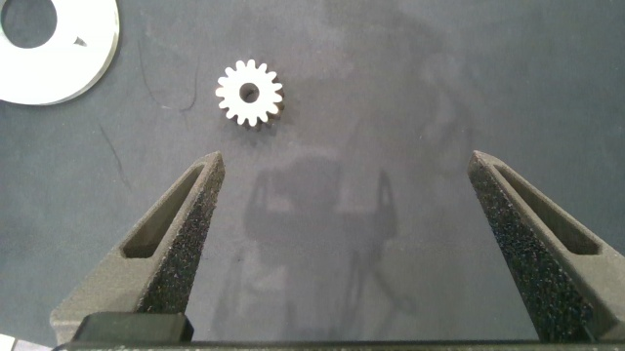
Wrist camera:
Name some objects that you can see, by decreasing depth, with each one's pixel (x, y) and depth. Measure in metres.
white ring: [82, 46]; 0.252 m
white plastic gear: [269, 99]; 0.240 m

